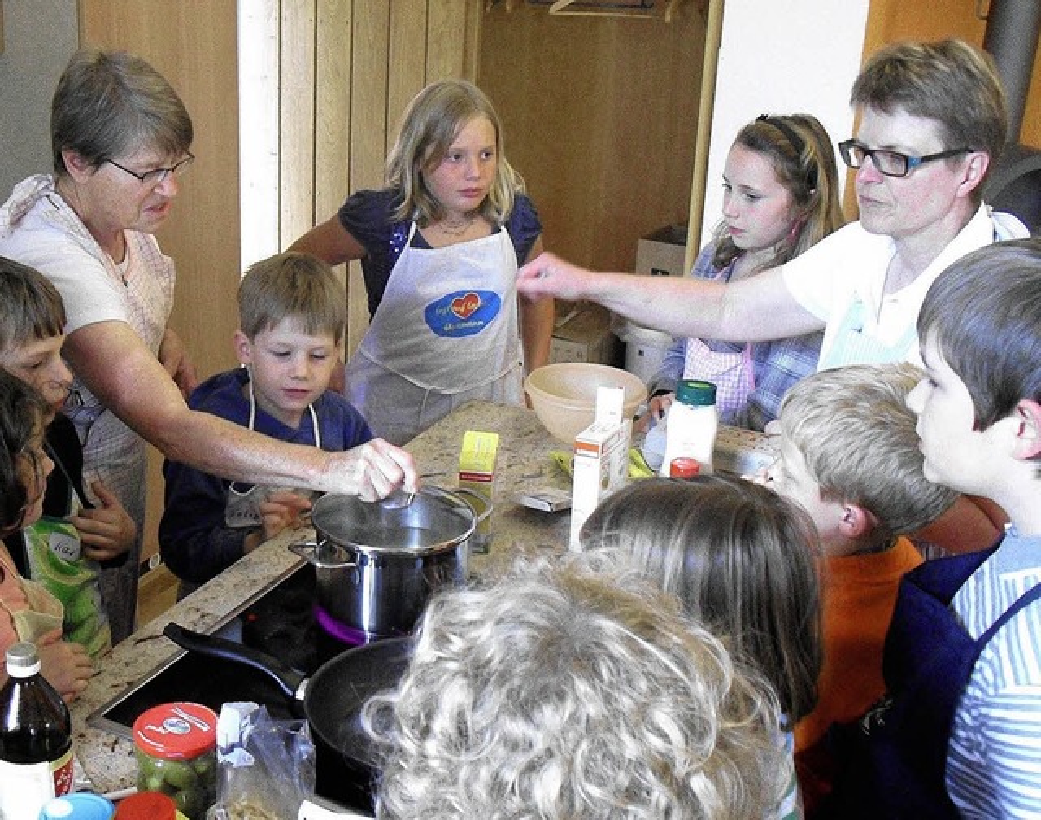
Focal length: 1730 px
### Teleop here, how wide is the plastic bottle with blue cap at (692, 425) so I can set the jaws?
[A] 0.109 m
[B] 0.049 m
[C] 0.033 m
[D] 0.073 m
D

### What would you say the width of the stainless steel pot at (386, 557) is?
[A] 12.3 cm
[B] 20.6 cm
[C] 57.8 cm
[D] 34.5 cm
B

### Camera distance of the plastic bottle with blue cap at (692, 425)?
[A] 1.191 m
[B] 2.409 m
B

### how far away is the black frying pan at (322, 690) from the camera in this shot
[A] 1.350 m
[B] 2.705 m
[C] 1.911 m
C

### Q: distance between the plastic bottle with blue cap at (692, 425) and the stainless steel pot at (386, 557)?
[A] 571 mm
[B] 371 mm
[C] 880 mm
A

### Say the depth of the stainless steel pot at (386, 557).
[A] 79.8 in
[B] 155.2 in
A

